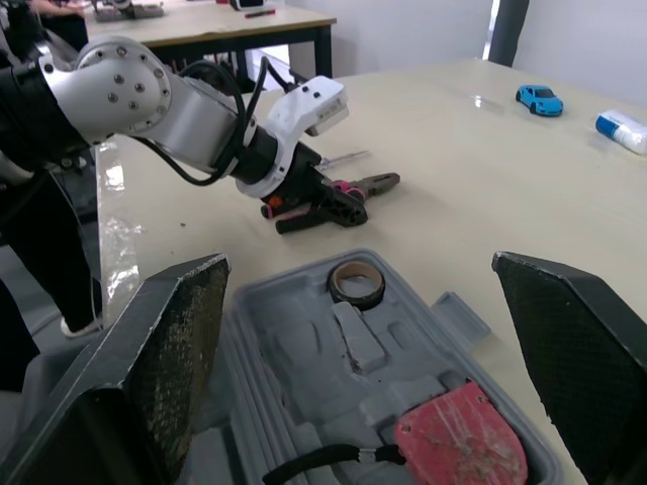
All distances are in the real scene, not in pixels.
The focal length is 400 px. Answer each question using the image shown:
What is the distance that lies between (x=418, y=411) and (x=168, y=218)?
0.305 meters

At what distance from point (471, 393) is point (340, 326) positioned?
90 millimetres

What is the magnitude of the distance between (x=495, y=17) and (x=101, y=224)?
853mm

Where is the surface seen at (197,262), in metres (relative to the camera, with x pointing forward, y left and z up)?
(0.088, 0.028, -0.004)

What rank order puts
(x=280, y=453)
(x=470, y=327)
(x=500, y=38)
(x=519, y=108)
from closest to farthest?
(x=280, y=453) → (x=470, y=327) → (x=519, y=108) → (x=500, y=38)

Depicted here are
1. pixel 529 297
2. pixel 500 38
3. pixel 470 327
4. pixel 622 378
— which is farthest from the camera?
pixel 500 38

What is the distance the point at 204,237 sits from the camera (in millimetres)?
374

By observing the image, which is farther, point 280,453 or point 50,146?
point 50,146

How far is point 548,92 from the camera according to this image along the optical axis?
1.955ft

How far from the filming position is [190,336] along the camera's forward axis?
0.074m

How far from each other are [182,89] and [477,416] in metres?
0.272

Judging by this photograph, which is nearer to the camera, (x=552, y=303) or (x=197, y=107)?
(x=552, y=303)

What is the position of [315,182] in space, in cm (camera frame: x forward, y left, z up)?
(34.9, 0.5, 5.5)

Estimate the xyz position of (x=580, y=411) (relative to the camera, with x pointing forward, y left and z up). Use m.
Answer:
(0.069, -0.046, -0.029)

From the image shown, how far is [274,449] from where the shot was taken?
203mm

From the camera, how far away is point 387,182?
1.341 feet

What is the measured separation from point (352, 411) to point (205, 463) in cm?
8.1

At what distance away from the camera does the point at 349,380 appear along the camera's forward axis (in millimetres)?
237

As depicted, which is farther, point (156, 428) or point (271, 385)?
point (271, 385)

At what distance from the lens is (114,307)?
0.308 m

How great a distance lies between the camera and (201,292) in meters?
0.082

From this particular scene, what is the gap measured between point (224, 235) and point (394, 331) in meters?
0.191

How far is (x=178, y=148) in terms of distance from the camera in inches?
11.03
